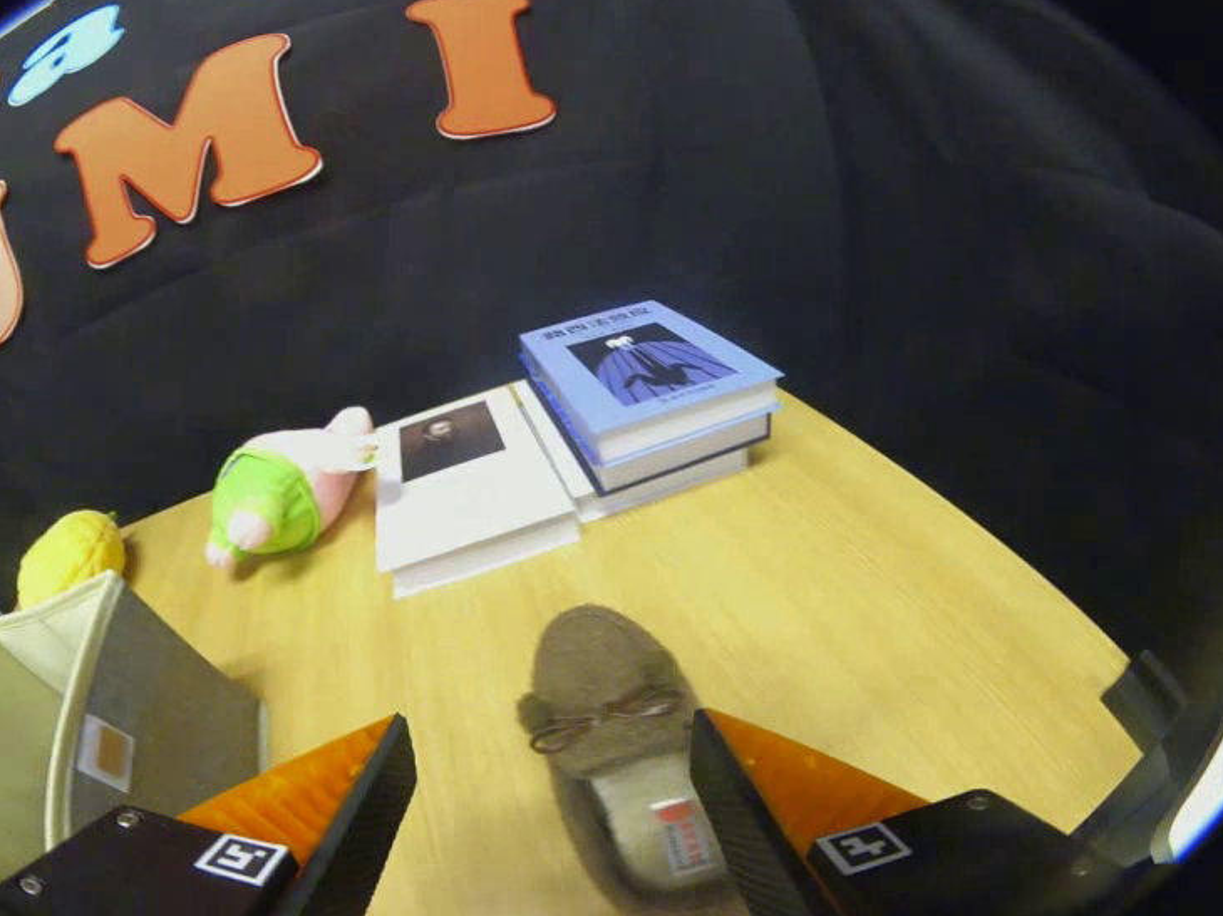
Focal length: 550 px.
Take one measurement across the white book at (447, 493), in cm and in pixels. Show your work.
Real size ~ 16.2 cm
Edges: (377, 517), (548, 460)
Size in the image = sqrt((548 - 377)**2 + (517 - 460)**2) = 180 px
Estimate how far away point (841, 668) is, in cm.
27.9
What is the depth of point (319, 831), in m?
0.080
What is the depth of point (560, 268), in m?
0.712
